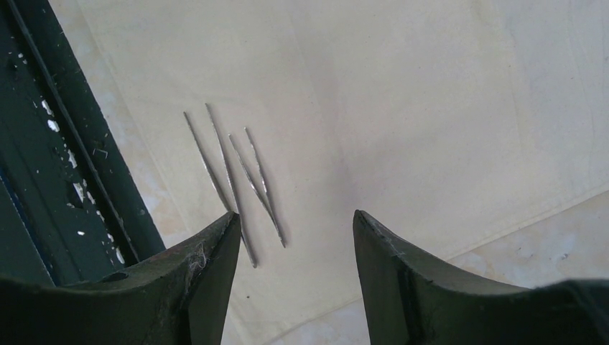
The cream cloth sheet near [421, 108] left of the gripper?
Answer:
no
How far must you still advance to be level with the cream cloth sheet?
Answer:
about 11.8 centimeters
